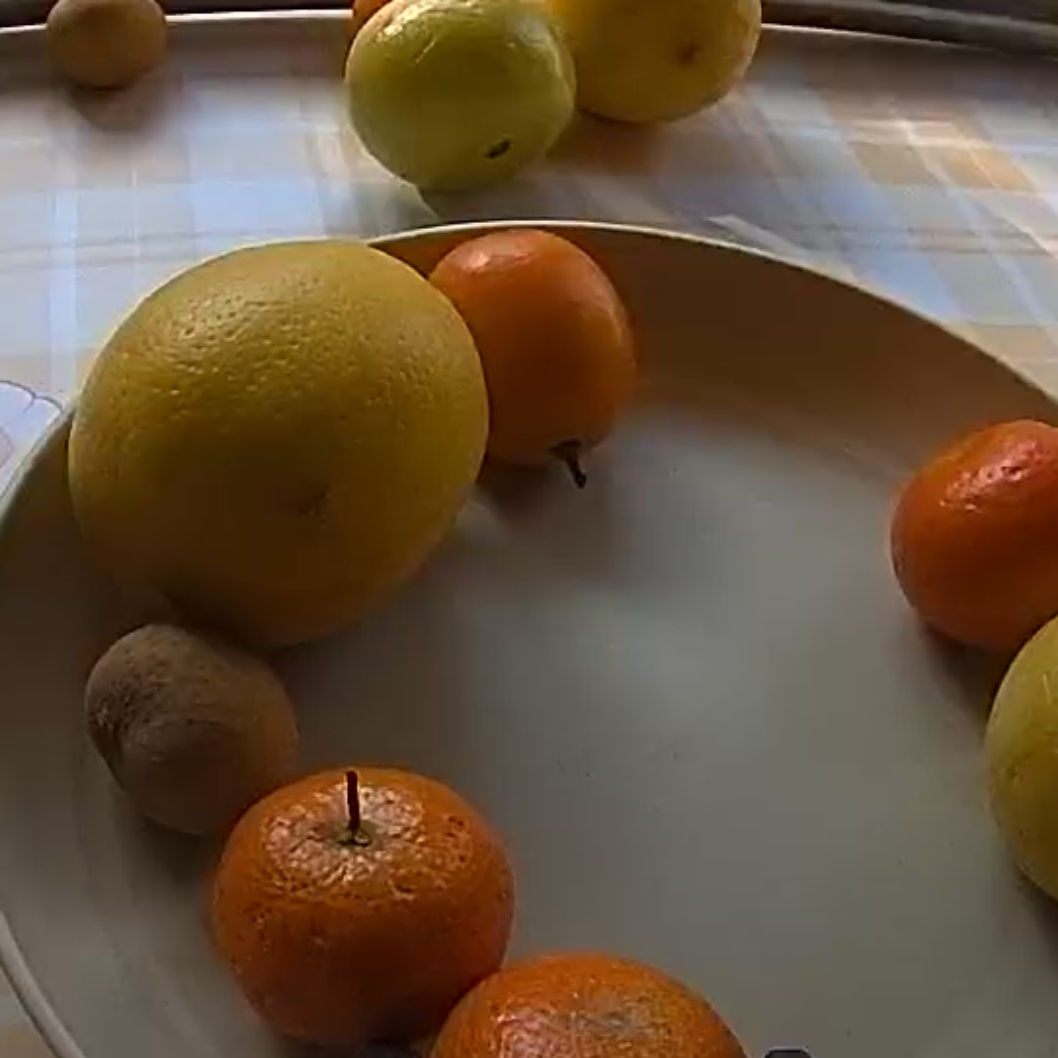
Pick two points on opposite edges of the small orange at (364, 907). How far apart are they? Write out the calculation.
Real span ~ 3.5 cm
Edges: (209, 907), (512, 907)
Span in the image = 512 - 209 = 303 px
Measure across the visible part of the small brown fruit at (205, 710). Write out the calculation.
Real span ~ 2.4 cm
Edges: (114, 772), (270, 668)
Span in the image = sqrt((270 - 114)**2 + (772 - 668)**2) = 187 px
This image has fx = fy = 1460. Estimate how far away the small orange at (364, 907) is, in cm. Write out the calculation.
Distance from the camera = focal length * real span / span in the image = 1460 * 3.5 / 303 = 16.9 cm
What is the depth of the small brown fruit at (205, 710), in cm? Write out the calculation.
Distance from the camera = focal length * real span / span in the image = 1460 * 2.4 / 187 = 18.7 cm
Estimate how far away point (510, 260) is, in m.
0.227
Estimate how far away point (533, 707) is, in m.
0.219
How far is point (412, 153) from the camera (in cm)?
28.4
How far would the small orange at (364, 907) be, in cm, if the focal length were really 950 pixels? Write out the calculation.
Distance from the camera = focal length * real span / span in the image = 950 * 3.5 / 303 = 11.0 cm
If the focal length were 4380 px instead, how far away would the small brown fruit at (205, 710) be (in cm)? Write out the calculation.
Distance from the camera = focal length * real span / span in the image = 4380 * 2.4 / 187 = 56.2 cm
